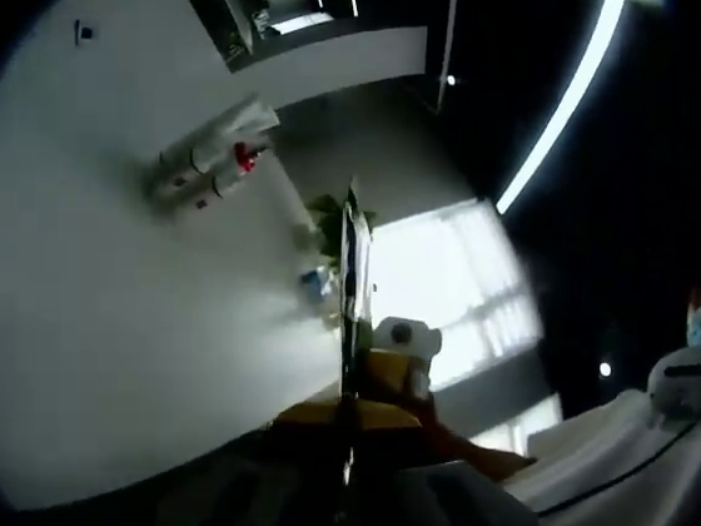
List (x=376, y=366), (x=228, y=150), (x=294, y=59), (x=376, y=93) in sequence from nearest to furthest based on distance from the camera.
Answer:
(x=376, y=366) → (x=228, y=150) → (x=294, y=59) → (x=376, y=93)

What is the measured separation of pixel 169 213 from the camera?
29.9cm

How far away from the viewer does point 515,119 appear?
82.73 inches

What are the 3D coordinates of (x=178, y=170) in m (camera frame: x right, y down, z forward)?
(-0.201, -0.111, 0.249)

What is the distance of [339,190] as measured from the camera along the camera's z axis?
2830mm

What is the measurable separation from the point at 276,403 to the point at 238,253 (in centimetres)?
30.0

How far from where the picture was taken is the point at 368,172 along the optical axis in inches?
112.76

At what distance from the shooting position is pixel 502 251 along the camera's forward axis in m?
2.576

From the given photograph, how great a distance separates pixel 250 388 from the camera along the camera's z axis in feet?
1.175

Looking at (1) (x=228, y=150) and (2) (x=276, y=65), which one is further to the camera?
(2) (x=276, y=65)

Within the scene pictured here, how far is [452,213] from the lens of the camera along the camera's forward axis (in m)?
2.702

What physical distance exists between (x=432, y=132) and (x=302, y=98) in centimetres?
164.5

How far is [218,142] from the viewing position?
0.257 meters

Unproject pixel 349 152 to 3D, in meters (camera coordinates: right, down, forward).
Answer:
(-0.007, -1.310, 2.940)

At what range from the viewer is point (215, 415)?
0.822ft

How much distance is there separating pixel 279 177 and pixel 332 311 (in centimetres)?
68.8

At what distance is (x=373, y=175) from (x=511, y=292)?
1984 millimetres

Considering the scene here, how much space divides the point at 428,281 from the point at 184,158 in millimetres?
2509

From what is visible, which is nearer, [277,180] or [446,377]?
[277,180]

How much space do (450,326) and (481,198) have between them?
1502mm

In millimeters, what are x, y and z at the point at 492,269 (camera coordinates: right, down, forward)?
(1512, 57, 2536)

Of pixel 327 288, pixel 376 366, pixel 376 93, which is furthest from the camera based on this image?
pixel 376 93

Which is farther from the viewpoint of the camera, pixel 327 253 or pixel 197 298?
pixel 327 253
